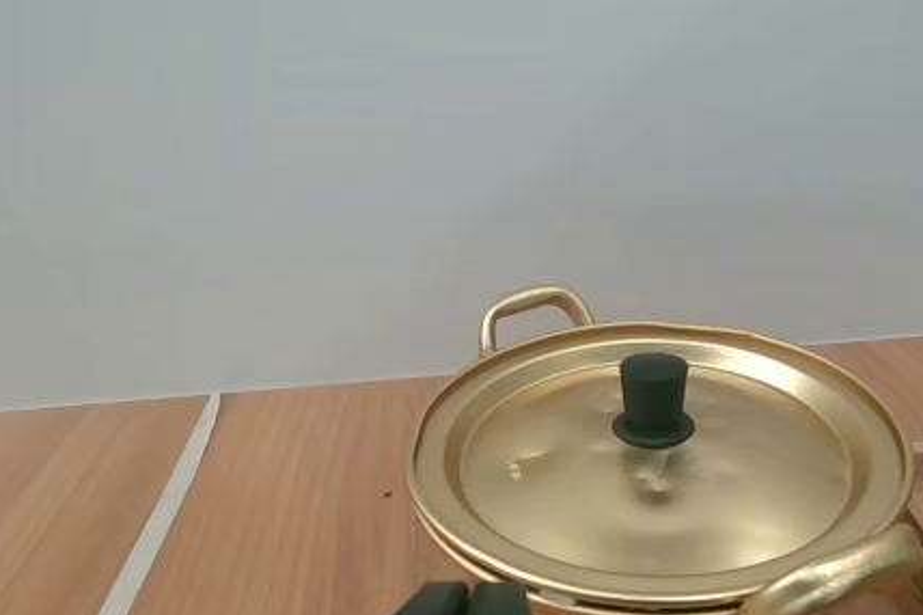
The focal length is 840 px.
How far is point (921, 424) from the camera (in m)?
0.43
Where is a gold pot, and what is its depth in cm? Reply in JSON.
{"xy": [689, 488], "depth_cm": 26.1}
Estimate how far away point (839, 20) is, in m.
0.41
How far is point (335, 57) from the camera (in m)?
0.40
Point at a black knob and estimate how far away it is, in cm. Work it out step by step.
Position in the image: (650, 421)
Edge pixels: (653, 354), (653, 447)
Size in the image = 447 - 354 = 93 px
Physical size ≈ 3.1 cm
Depth = focal length × physical size / size in the image = 840 × 3.1 / 93 = 28.0 cm
